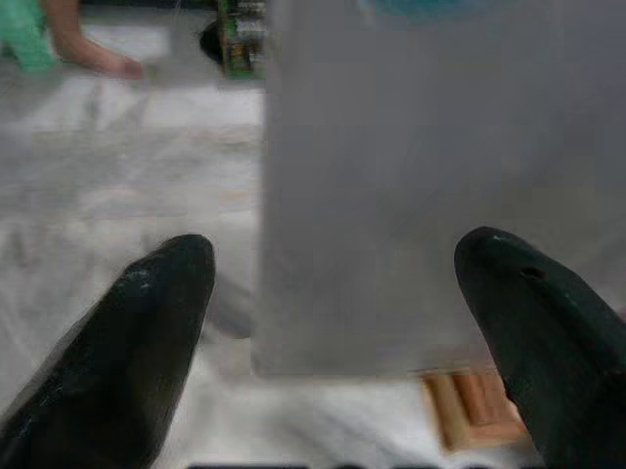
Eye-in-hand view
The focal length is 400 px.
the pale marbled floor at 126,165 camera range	0.950m
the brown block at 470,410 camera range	0.630m
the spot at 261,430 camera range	0.667m
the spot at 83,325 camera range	0.062m
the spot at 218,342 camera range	0.745m
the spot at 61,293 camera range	0.780m
